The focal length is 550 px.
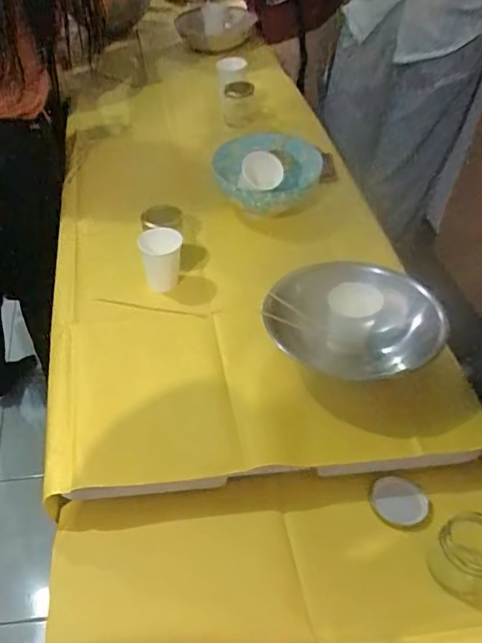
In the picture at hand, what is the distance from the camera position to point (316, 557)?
0.679 meters

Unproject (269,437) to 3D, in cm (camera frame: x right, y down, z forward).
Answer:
(3.3, 15.6, 72.3)

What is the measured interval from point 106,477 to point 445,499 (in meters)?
0.438

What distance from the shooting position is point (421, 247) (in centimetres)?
194.7

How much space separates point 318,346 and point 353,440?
6.23 inches

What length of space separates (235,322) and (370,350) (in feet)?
0.677

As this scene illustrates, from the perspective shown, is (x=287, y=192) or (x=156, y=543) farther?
(x=287, y=192)

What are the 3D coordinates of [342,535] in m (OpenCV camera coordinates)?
(0.125, 0.276, 0.704)

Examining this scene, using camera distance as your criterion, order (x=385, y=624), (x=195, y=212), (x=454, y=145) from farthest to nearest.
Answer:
(x=454, y=145) → (x=195, y=212) → (x=385, y=624)

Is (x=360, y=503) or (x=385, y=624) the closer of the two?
(x=385, y=624)

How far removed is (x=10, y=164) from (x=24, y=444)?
79.6 centimetres

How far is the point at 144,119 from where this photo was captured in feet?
4.760

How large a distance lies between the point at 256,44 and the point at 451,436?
54.85 inches

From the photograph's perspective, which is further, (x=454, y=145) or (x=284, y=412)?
(x=454, y=145)

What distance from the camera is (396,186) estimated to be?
6.263 ft

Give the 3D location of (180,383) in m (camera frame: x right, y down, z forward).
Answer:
(-0.093, 0.096, 0.801)

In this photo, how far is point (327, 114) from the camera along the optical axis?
6.092 feet

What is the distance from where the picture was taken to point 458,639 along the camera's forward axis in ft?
1.996

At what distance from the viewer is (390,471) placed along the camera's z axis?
760 millimetres

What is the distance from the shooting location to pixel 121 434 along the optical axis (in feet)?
2.380

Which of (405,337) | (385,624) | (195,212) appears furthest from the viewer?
(195,212)

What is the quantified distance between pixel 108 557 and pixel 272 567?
0.677 feet

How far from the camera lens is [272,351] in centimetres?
81.3
